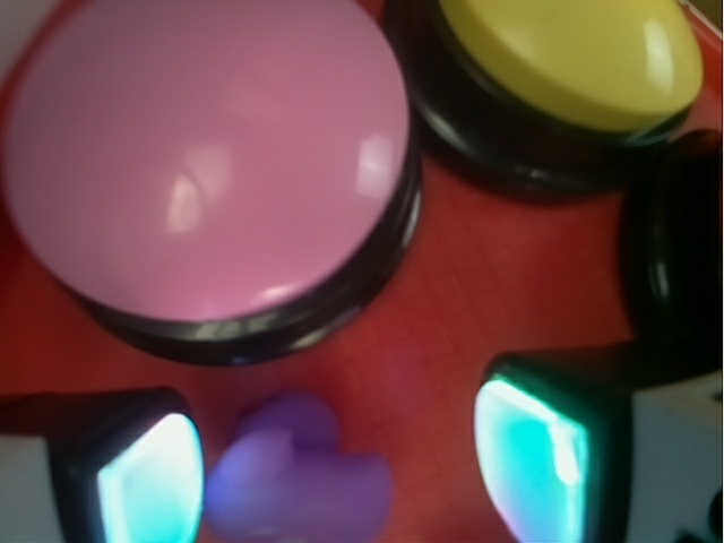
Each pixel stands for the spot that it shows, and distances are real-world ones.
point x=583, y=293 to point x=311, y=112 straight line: 85 mm
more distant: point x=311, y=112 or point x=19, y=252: point x=19, y=252
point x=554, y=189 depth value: 91 mm
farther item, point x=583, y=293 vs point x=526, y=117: point x=583, y=293
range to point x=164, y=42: 62 mm
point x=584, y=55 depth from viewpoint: 69 mm
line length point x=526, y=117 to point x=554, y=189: 24 mm
